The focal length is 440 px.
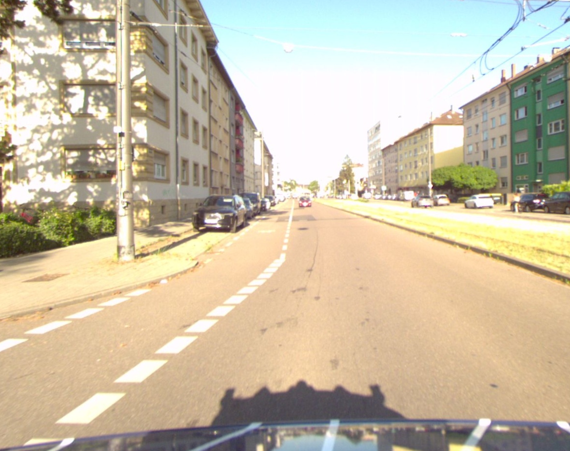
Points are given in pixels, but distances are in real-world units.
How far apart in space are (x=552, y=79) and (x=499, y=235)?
42.2 m

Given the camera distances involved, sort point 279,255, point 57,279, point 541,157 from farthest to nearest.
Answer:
point 541,157 > point 279,255 > point 57,279

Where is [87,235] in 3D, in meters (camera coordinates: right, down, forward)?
(-6.54, 0.30, 15.91)

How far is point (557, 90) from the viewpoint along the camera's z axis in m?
43.2

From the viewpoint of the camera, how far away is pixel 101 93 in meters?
22.3

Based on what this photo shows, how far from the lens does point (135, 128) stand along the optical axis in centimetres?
2221

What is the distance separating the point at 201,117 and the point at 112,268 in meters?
25.7

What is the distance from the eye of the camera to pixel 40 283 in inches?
374

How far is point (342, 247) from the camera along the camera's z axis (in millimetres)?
13985

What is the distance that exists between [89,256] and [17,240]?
5.67 ft

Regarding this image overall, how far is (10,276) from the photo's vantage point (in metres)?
10.1

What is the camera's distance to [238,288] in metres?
8.62

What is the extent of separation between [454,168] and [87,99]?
160 feet

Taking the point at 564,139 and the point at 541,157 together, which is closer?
the point at 564,139

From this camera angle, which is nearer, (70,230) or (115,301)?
(115,301)

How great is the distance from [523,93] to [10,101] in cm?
5110

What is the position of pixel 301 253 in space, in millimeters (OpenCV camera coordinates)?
(558, 803, 13280)

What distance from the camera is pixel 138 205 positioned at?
73.7 feet

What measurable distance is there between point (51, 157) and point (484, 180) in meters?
49.9

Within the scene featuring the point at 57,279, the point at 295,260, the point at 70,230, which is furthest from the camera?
the point at 70,230

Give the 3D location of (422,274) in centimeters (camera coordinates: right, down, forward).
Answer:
(253, 88, 794)

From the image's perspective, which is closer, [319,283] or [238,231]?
[319,283]

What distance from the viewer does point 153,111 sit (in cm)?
2317
